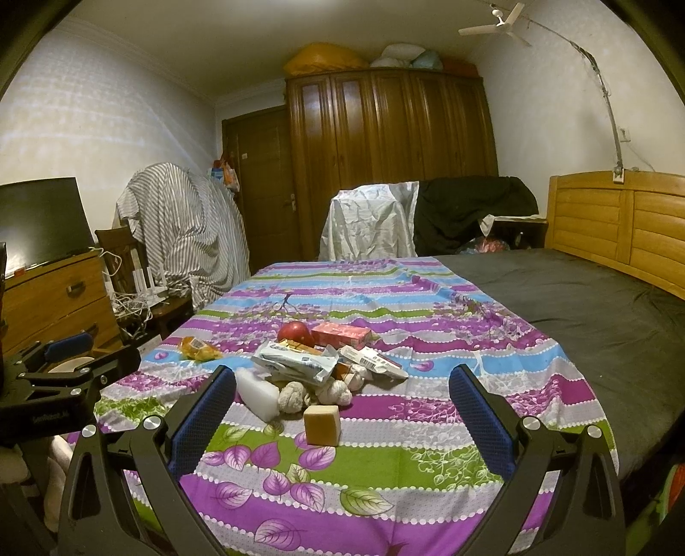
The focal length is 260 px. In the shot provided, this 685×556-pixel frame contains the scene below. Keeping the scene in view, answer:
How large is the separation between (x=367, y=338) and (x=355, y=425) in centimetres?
24.8

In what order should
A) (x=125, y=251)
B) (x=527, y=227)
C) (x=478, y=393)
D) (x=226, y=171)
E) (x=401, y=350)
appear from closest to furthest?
(x=478, y=393) < (x=401, y=350) < (x=125, y=251) < (x=527, y=227) < (x=226, y=171)

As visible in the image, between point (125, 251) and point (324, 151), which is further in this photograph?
point (324, 151)

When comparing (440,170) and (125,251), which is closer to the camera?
(125,251)

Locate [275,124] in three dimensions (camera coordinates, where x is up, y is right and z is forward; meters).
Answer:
(1.906, -0.755, 2.460)

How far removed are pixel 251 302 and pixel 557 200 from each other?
75.87 inches

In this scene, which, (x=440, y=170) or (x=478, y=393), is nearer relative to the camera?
(x=478, y=393)

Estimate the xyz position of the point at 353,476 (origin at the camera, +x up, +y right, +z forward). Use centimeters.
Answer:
(-19.8, 1.2, 23.5)

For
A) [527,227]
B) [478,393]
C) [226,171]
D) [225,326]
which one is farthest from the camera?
[226,171]

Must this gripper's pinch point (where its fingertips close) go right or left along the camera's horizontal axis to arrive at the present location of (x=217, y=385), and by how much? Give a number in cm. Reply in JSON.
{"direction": "left", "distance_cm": 5.3}

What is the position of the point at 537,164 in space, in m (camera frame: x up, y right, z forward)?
(0.997, 1.515, 1.440)

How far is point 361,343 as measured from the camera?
52.9 centimetres

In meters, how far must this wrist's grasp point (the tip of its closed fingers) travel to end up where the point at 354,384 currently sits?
0.282

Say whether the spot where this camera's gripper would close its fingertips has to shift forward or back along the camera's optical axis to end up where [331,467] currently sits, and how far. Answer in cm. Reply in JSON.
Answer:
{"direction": "forward", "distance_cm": 12.0}

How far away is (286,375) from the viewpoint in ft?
1.227

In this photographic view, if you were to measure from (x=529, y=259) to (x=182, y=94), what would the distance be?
3.235m

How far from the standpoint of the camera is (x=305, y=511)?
0.191 meters

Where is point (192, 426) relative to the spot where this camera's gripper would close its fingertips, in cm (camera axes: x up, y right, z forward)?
(-1.0, -5.4, -5.6)

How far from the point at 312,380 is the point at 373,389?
0.344 ft

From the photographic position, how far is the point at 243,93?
2307 millimetres

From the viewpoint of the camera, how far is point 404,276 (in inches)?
41.25

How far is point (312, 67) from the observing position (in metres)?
1.765

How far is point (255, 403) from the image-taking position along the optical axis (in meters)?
0.340

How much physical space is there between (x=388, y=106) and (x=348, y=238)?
1395mm

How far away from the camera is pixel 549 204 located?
1353 millimetres

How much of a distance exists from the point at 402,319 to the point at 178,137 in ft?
8.356

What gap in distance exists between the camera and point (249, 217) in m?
2.778
